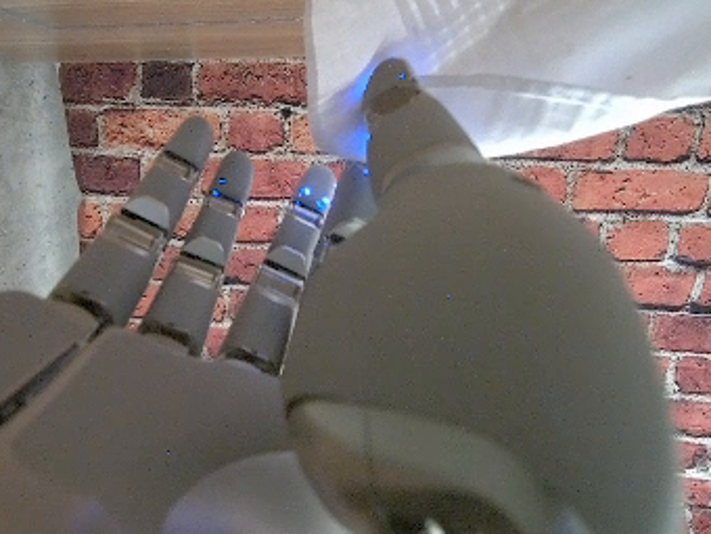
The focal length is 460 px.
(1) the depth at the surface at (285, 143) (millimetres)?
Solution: approximately 715 mm
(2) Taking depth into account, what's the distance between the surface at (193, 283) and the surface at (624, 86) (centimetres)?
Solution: approximately 12.8 cm
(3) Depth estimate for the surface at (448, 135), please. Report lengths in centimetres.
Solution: approximately 9.5 cm
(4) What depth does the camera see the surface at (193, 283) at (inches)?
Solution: approximately 4.7 in
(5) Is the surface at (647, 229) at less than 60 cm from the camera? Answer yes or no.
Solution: no
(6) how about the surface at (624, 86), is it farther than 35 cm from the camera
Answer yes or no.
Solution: no
